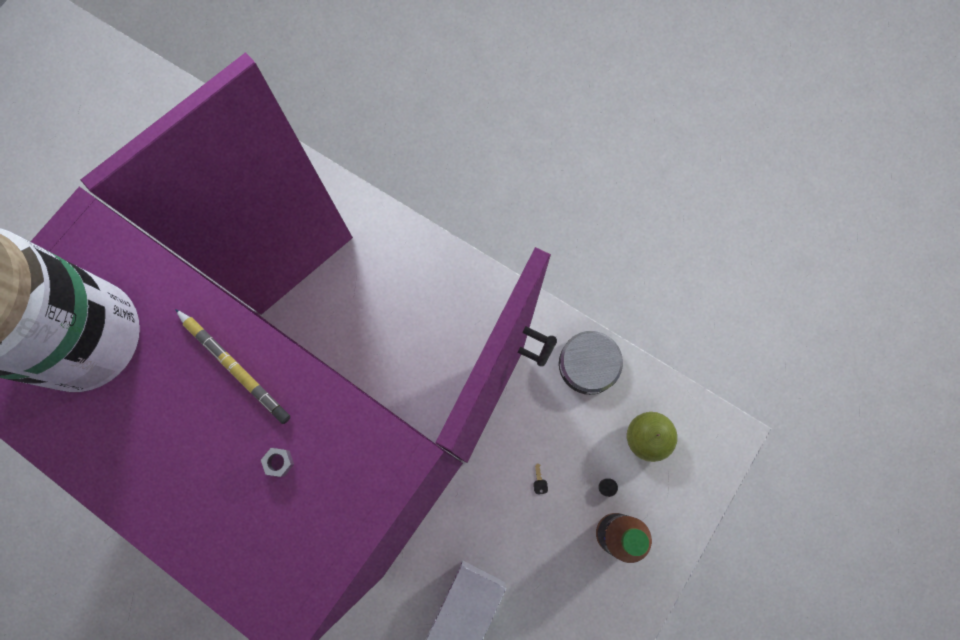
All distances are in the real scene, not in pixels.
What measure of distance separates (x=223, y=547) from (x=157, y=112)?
31.89 inches

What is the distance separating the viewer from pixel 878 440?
1862 mm

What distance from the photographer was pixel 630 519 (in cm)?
85.9

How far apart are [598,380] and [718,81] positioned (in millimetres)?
1480

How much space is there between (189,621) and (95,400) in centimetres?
52.1

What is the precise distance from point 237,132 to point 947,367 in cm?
195.6

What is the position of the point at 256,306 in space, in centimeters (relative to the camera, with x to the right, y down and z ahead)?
(-30.8, -1.9, 98.0)

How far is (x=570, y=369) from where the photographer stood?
0.96 m

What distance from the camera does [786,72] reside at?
6.871ft

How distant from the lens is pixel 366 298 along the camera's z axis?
102.1 cm

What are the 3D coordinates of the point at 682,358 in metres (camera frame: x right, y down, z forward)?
(0.546, 0.104, 1.913)

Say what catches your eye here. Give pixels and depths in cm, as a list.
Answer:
- nut [269, 458]: 52.0 cm
- can [590, 362]: 96.3 cm

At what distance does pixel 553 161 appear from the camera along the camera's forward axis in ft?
6.69

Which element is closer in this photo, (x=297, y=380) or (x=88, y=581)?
(x=297, y=380)

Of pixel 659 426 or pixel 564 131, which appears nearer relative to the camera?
pixel 659 426

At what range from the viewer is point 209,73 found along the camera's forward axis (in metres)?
2.11

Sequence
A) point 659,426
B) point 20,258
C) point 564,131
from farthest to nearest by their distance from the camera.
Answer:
point 564,131 > point 659,426 > point 20,258

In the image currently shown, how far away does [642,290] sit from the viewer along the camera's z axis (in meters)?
1.96
